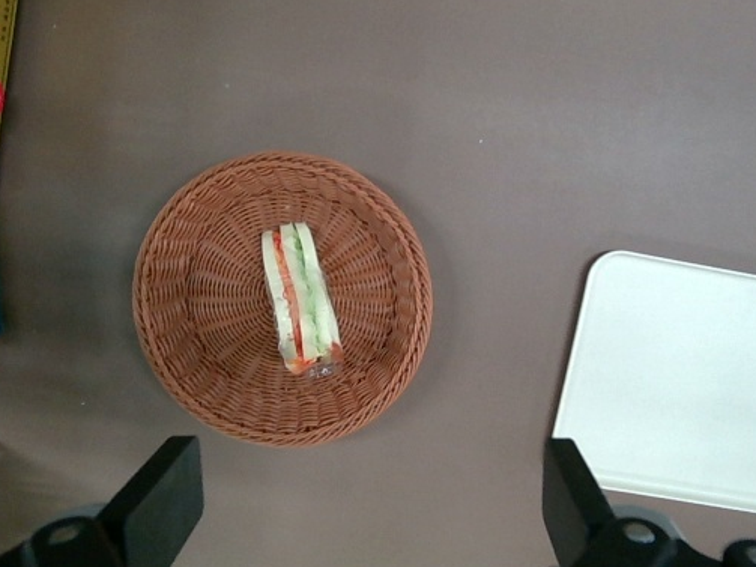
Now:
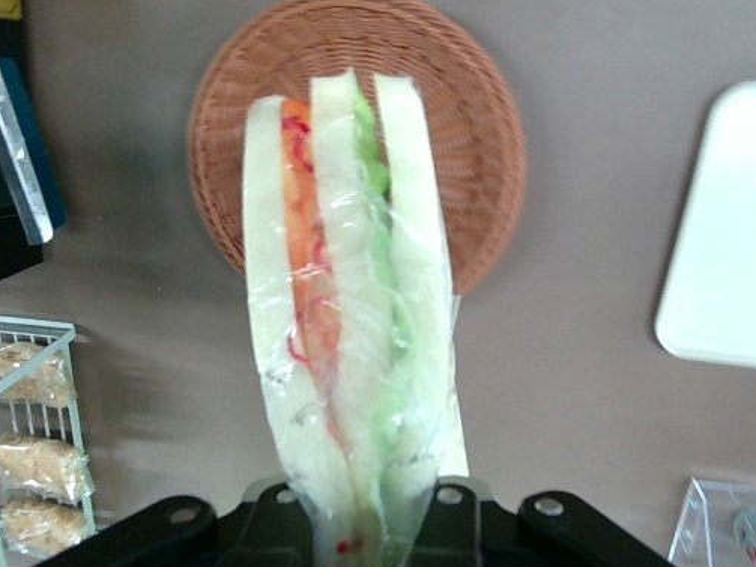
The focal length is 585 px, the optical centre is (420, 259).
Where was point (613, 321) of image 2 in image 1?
[511, 449]
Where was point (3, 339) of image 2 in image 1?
out of view
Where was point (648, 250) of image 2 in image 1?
[540, 385]
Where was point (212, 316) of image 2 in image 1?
[133, 433]
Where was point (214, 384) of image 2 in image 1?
hidden
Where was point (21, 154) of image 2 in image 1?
out of view
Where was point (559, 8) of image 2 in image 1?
[466, 180]
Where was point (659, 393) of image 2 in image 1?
hidden
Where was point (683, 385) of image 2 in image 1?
hidden
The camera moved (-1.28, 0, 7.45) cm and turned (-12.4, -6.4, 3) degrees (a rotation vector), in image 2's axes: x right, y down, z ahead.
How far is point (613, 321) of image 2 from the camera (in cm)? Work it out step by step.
Match in image 1: (511, 449)
Lens distortion: small
With the camera's turn undone = (511, 449) rotated by (12.4, 6.4, -3) degrees = (580, 313)
Disparity in x = 580 − 613 = -33 px
Pixels from centre = 580 − 420 = 160 px
Depth = (focal length × move right − pixels from centre × move ahead) / disparity = (585 × (-1.28) − 160 × 7.45) / (-33) = (-748.8 − 1192) / (-33) = -1940.8 / (-33) = 58.8 cm
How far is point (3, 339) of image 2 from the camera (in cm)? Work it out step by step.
Match in image 1: out of view, so can't triangulate
Depth ≈ 64.3 cm
